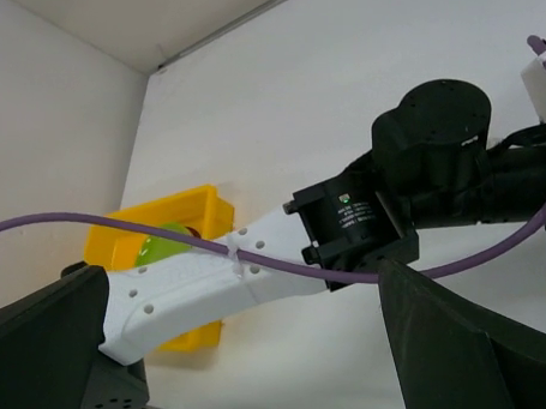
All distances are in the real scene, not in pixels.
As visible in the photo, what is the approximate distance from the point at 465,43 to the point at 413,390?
54.4 centimetres

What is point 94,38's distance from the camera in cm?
103.5

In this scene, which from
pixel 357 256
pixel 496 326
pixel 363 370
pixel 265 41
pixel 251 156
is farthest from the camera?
pixel 265 41

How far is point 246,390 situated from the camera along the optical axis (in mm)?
618

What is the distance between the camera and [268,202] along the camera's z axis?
0.702 metres

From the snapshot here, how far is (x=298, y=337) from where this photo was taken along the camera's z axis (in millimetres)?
591

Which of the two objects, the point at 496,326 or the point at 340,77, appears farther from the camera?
the point at 340,77

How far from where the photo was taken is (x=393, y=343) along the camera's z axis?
13.6 cm

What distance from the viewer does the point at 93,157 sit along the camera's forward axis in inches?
39.80

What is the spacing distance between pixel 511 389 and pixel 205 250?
0.305m

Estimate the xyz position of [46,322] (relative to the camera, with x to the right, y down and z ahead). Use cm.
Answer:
(-5.1, 2.7, 10.5)

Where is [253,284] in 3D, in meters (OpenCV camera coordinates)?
(-0.014, 0.059, 0.345)

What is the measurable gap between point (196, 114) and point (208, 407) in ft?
1.728

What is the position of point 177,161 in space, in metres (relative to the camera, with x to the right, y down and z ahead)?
(-0.183, -0.082, 0.900)

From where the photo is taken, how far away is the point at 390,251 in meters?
0.333

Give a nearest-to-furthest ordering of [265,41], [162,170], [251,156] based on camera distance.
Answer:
[251,156], [265,41], [162,170]

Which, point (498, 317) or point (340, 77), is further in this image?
point (340, 77)

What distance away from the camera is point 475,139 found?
285 mm

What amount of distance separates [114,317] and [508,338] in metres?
0.309

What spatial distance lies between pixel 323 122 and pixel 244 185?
161 millimetres

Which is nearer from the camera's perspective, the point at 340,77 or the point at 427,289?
the point at 427,289

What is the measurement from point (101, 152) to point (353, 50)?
1.993ft

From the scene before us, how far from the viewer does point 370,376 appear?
0.513m
